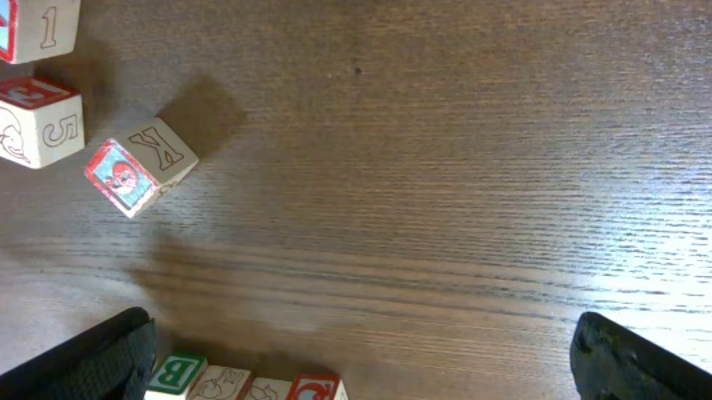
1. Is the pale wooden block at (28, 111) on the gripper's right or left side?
Left, judging by the image.
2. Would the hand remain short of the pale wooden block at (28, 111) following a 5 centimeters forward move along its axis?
Yes.
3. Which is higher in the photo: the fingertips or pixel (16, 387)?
The fingertips are higher in the photo.
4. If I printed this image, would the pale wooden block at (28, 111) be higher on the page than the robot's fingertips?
Yes.
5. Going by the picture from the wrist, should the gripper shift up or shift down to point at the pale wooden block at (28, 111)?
Up, in the image.
